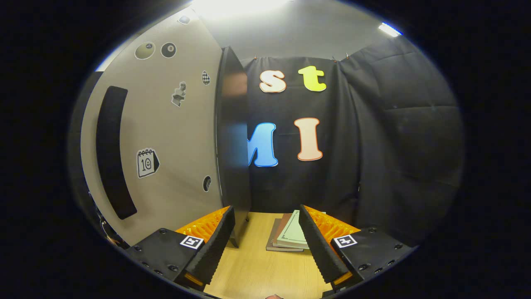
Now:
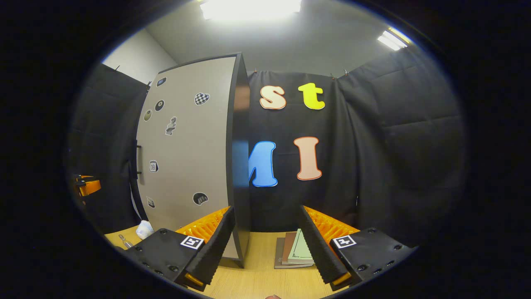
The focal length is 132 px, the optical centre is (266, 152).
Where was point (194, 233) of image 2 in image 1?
on the gripper
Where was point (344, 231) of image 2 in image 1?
on the gripper
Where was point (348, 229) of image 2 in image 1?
on the gripper
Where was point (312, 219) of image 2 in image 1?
on the gripper
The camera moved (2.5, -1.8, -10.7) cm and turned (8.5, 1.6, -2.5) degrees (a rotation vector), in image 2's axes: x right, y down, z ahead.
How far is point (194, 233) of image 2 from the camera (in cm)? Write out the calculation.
Same point in image 1: it moves with the camera, so can't triangulate
Depth: about 7.7 cm
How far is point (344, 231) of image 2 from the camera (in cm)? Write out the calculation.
Same point in image 1: it moves with the camera, so can't triangulate
Depth: about 7.7 cm
